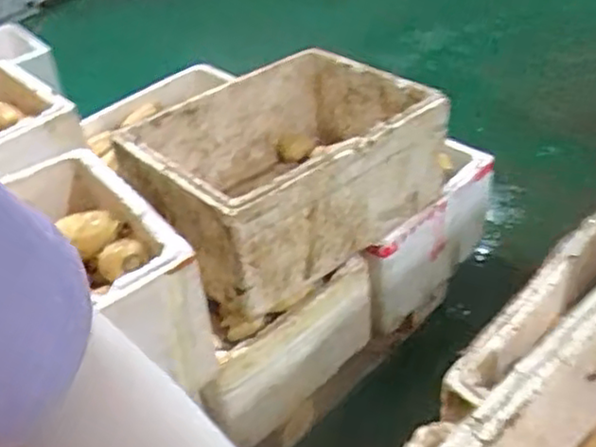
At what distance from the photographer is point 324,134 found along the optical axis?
179.5cm

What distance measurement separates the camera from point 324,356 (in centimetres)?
159.4

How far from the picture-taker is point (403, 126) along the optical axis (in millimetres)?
1414

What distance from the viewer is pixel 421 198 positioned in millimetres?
1568

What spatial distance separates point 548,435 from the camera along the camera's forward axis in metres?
0.58

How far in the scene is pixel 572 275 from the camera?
100.0 cm

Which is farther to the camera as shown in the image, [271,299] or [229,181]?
[229,181]

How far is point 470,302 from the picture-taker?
6.764ft

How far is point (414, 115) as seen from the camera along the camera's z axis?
4.727 ft

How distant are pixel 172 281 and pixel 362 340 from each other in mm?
695

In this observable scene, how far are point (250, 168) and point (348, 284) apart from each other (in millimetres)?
413

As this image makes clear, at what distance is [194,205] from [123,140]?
25.9 centimetres

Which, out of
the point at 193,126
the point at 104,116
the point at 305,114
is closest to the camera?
the point at 193,126

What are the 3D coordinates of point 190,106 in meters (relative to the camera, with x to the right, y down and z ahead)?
(-0.247, -0.269, 1.585)

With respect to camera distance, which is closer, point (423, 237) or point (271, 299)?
point (271, 299)

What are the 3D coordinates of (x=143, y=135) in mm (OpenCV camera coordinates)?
(-332, -188, 1481)

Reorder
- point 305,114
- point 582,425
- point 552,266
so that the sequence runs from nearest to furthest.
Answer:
point 582,425 < point 552,266 < point 305,114

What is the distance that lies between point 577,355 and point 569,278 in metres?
0.46

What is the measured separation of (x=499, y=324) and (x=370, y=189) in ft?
1.77

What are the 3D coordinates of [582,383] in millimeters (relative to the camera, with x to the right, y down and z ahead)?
(236, 131, 595)

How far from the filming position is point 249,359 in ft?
4.65

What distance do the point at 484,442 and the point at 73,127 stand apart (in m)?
1.33

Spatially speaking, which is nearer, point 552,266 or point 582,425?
point 582,425
